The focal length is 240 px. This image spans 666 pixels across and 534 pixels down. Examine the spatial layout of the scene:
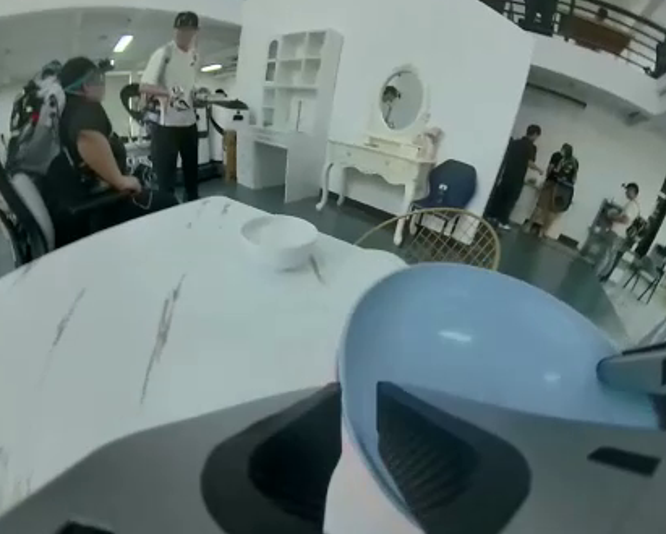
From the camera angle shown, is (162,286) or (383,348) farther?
(162,286)

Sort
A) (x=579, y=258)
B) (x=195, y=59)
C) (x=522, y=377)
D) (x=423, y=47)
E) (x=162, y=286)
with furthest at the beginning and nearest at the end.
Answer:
(x=579, y=258), (x=423, y=47), (x=195, y=59), (x=162, y=286), (x=522, y=377)

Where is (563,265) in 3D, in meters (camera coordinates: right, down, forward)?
(2.707, -0.015, 2.183)

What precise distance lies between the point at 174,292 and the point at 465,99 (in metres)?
2.380

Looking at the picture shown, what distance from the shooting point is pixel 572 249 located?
255.9 centimetres

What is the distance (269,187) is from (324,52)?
1655 mm

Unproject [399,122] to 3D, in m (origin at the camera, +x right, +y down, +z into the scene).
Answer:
(0.611, -1.373, 2.053)

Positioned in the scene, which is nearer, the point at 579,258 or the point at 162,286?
the point at 162,286

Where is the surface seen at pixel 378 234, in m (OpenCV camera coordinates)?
(0.409, -0.294, 2.165)

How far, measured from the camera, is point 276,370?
7.50 inches

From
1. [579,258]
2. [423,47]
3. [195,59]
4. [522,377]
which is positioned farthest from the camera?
[579,258]

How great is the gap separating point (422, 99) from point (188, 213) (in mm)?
2258

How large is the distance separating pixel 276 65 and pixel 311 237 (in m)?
3.121

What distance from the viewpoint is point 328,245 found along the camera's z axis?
38.0 centimetres

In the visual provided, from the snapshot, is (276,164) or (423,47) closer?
(423,47)

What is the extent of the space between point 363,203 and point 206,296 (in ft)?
8.335

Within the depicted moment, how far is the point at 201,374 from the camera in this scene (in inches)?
6.93

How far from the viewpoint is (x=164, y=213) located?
0.407 metres

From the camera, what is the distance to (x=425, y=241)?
2158 millimetres

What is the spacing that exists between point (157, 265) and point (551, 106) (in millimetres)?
4382

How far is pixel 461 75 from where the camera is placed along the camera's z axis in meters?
1.575

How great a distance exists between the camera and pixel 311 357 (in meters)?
0.206

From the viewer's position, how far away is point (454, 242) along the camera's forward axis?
7.105 feet
